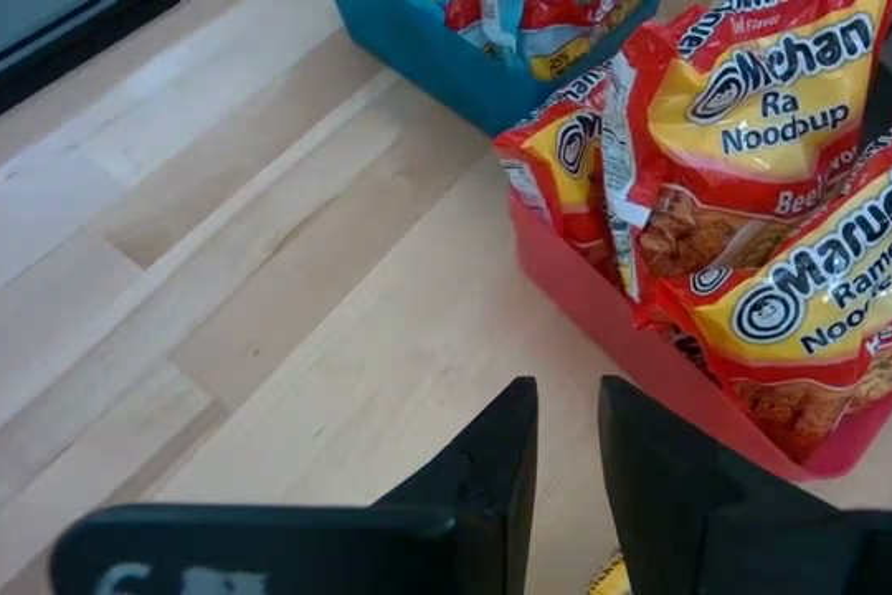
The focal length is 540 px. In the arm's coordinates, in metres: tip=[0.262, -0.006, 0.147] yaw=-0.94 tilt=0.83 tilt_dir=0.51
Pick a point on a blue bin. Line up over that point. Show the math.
Blue bin: at (489, 91)
Where the gripper would land: (493, 495)
Error right in the image ≈ -0.011 m
Error up in the image ≈ 0.206 m
Image right, in the arm's axes = (cos(yaw), sin(yaw)) = (cos(-0.94), sin(-0.94)) = (0.590, -0.808)
Image up, in the arm's axes = (-sin(yaw), cos(yaw)) = (0.808, 0.590)
Move = error right * image right + error up * image up = -0.011 * (0.590, -0.808) + 0.206 * (0.808, 0.590) = (0.160, 0.130) m
Goal = tip + move = (0.262, -0.006) + (0.160, 0.130) = (0.422, 0.124) m
Length of the move = sqrt(0.160^2 + 0.130^2) = 0.206 m
Lined up to begin with (within 0.02 m)? 0.206 >= 0.02, so no
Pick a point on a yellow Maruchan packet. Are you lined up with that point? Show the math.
Yellow Maruchan packet: at (879, 291)
Where the gripper would land: (493, 495)
Error right in the image ≈ 0.119 m
Error up in the image ≈ 0.053 m
Image right, in the arm's axes = (cos(yaw), sin(yaw)) = (cos(-0.94), sin(-0.94)) = (0.590, -0.808)
Image up, in the arm's axes = (-sin(yaw), cos(yaw)) = (0.808, 0.590)
Move = error right * image right + error up * image up = 0.119 * (0.590, -0.808) + 0.053 * (0.808, 0.590) = (0.113, -0.065) m
Goal = tip + move = (0.262, -0.006) + (0.113, -0.065) = (0.375, -0.071) m
Length of the move = sqrt(0.113^2 + (-0.065)^2) = 0.130 m
Lined up (within 0.02 m)? 0.130 >= 0.02, so no
